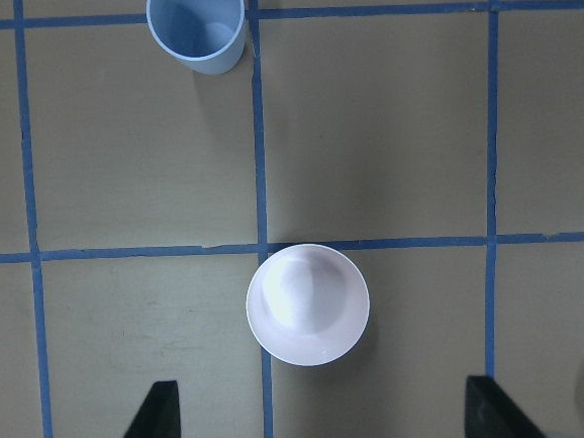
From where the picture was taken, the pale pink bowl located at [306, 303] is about 49.4 centimetres away.
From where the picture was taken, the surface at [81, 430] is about 50.3 centimetres away.
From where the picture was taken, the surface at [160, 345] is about 49.8 centimetres away.
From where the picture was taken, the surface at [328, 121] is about 48.3 centimetres away.
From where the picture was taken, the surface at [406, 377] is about 50.5 centimetres away.
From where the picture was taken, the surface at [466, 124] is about 48.5 centimetres away.
